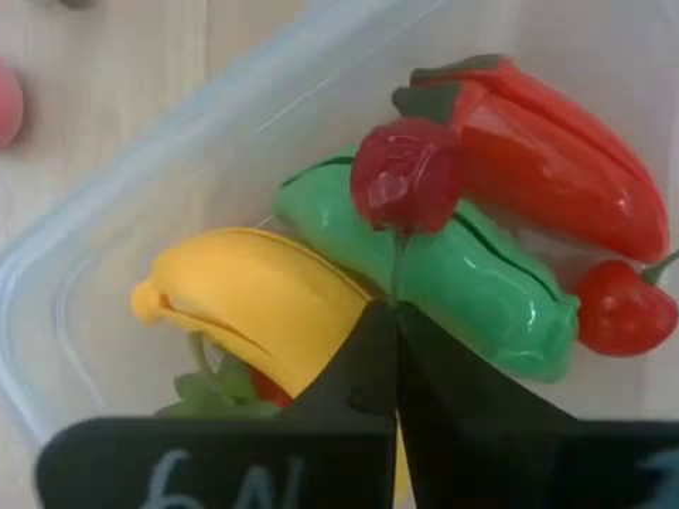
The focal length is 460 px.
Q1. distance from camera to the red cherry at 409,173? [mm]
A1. Around 91 millimeters

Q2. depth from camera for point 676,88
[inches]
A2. Around 5.2 inches

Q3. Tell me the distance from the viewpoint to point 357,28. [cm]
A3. Around 13.6 centimeters

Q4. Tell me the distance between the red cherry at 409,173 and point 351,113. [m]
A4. Around 0.056 meters

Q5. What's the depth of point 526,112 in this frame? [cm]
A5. Around 10.8 centimeters

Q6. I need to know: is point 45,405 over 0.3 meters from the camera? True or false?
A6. False

